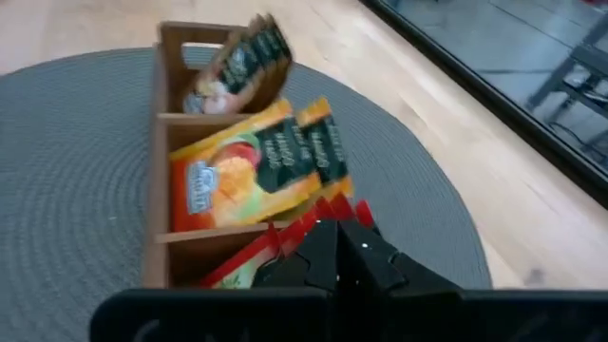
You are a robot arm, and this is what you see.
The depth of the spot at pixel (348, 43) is 15.5 inches.
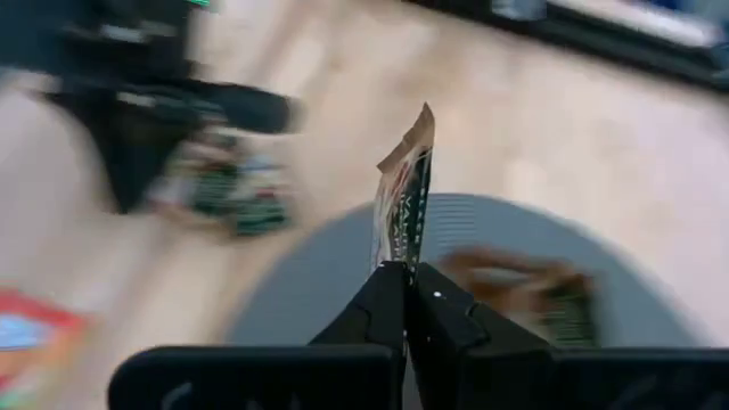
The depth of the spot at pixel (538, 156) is 13.6 inches.
